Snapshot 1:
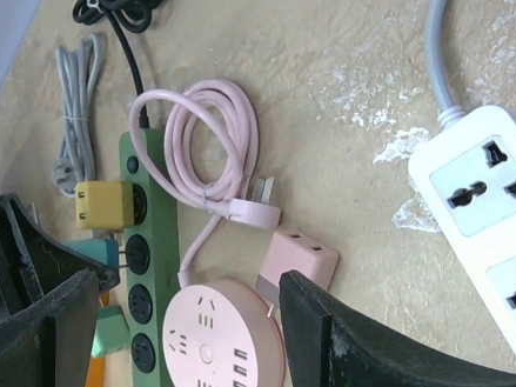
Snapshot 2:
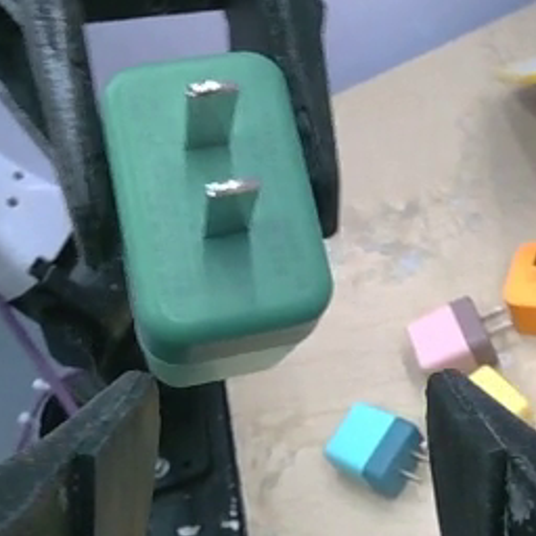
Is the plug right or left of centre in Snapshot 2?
right
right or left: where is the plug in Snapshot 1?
left
